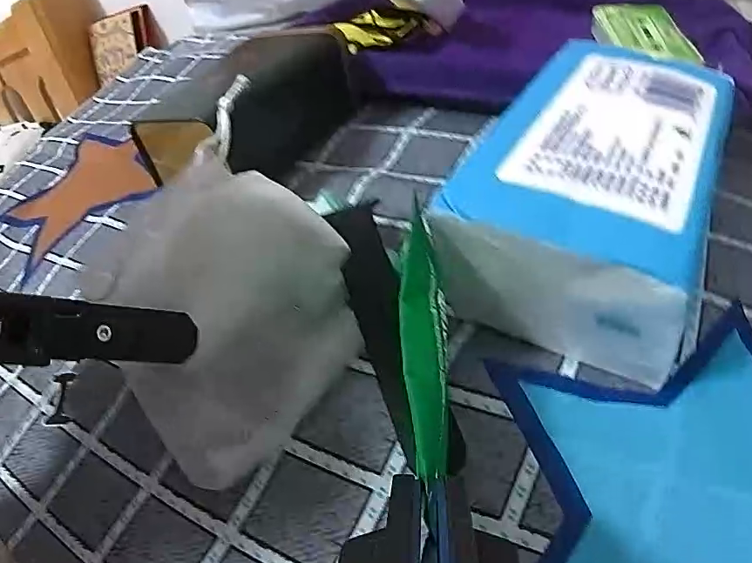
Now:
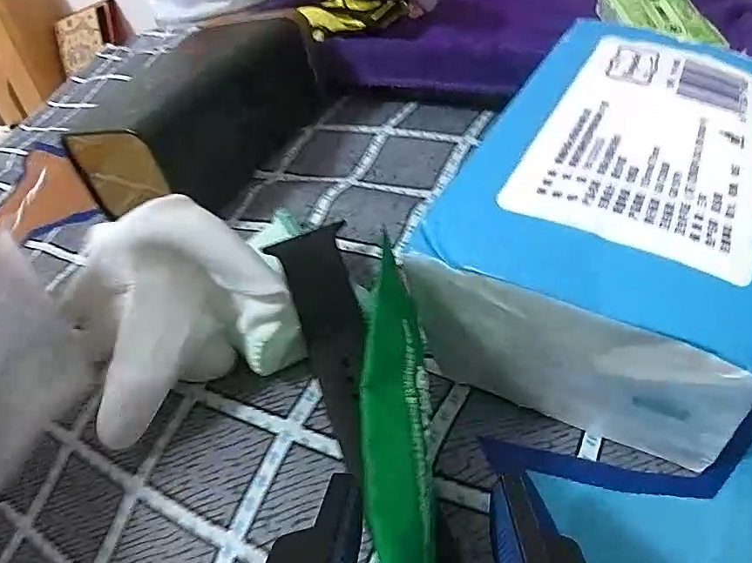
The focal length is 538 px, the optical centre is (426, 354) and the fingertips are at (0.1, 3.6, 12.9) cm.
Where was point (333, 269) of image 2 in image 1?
[370, 236]
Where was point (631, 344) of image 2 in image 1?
[592, 272]
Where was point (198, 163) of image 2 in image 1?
[248, 152]
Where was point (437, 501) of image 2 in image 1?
[449, 404]
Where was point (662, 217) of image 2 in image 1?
[617, 186]
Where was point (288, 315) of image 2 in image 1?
[335, 267]
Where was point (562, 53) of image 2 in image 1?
[553, 68]
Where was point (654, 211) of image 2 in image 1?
[611, 182]
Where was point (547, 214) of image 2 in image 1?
[533, 184]
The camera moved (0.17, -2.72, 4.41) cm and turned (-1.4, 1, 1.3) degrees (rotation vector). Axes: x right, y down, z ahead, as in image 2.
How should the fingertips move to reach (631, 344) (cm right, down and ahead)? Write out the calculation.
Same point in image 1: (592, 272)
Lens distortion: small
With the camera's turn undone = (592, 272) rotated by (1.4, -1, -1.3) degrees = (580, 255)
Disparity in y = 255 − 344 = -89 px
Pixels from centre = 255 − 354 = -99 px
Depth = (focal length × move down − pixels from centre × move ahead) ÷ disparity = (538 × (-2.72) − (-99) × 4.41) ÷ (-89) = (-1463.36 − (-436.59)) ÷ (-89) = -1026.77 ÷ (-89) = 11.5 cm
Right of the camera ≈ 4.6 cm
Down from the camera ≈ -0.2 cm
Offset = (right, down, depth) − fingertips = (4.6, -0.2, 11.5) − (0.1, 3.6, 12.9) = (4.5, -3.8, -1.4) cm
Would closing now pinch that exact spot? no
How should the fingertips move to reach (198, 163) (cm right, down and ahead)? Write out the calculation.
Same point in image 1: (248, 152)
Lens distortion: too large to triangulate
Depth ≈ 20.9 cm
Right of the camera ≈ -10.0 cm
Down from the camera ≈ -8.4 cm
Offset = (right, down, depth) − fingertips = (-10.0, -8.4, 20.9) − (0.1, 3.6, 12.9) = (-10.1, -12.0, 8.0) cm
Would closing now pinch that exact spot? no
